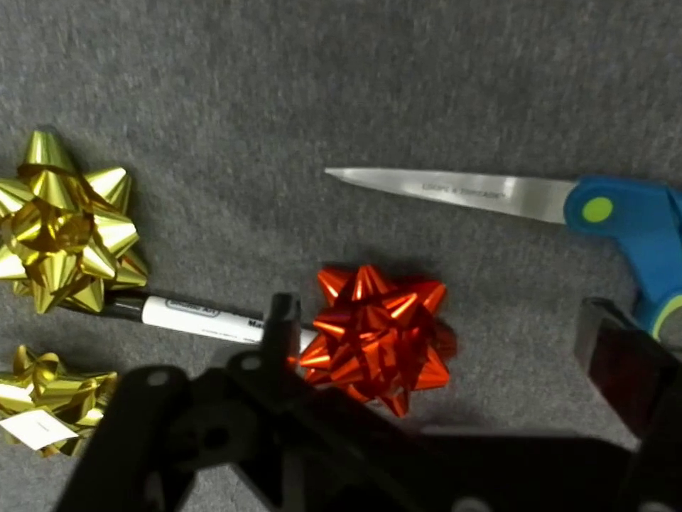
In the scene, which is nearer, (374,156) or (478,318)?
(374,156)

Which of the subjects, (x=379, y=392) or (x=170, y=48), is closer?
(x=170, y=48)

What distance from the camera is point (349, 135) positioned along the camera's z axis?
186mm

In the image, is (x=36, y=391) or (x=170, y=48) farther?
(x=36, y=391)

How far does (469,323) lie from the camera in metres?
0.221

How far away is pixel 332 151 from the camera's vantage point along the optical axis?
190mm

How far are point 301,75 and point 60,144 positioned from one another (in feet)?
0.315

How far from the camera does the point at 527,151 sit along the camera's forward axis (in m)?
0.182

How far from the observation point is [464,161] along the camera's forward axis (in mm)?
185

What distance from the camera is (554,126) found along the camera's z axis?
17.6 centimetres

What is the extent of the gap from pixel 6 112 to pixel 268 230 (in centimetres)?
10.6

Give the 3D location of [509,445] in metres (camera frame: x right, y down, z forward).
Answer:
(0.030, 0.034, 0.093)

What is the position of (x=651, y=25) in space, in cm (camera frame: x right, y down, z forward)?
(9.4, -7.0, 15.8)

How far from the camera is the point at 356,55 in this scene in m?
0.172

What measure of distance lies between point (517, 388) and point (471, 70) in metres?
0.143

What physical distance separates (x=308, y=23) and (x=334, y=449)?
0.137 metres

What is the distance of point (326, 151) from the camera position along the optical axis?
19.0 centimetres

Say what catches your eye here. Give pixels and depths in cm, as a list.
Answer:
- white marker (198, 318): 22.5 cm
- red bow (383, 341): 19.6 cm
